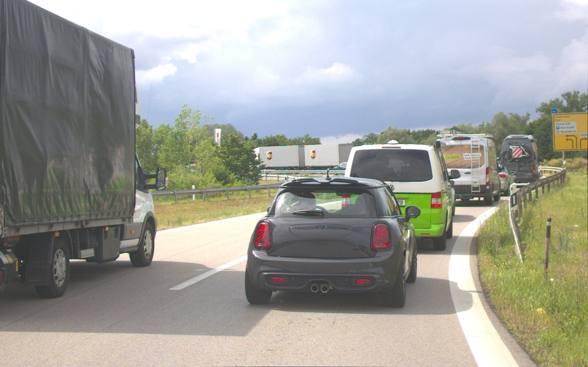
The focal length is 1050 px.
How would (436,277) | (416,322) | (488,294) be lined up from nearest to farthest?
(416,322), (488,294), (436,277)

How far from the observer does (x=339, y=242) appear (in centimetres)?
1106

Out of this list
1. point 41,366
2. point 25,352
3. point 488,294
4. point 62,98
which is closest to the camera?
point 41,366

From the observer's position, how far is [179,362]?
331 inches

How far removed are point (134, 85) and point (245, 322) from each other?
5.61 meters

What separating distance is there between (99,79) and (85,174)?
127 cm

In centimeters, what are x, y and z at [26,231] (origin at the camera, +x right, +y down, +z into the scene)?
(-270, 52, 1066)

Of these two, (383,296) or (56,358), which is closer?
(56,358)

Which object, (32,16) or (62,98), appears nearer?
(32,16)

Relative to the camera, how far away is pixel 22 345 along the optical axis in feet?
29.8

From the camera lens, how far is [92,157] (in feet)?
41.5

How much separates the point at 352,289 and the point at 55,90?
382 centimetres

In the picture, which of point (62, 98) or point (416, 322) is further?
point (62, 98)

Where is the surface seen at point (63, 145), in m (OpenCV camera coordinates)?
(-2.54, -0.38, 11.66)

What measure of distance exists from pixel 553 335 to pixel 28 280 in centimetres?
562

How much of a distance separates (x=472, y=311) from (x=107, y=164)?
15.8 ft

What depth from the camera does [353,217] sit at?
11.0 meters

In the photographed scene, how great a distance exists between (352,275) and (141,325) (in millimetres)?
2238

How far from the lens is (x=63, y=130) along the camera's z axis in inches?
457

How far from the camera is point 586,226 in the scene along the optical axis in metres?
24.2

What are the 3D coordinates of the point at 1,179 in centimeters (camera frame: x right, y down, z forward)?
(-277, 0, 1001)

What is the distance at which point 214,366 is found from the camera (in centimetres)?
827

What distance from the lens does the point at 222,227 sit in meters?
26.1
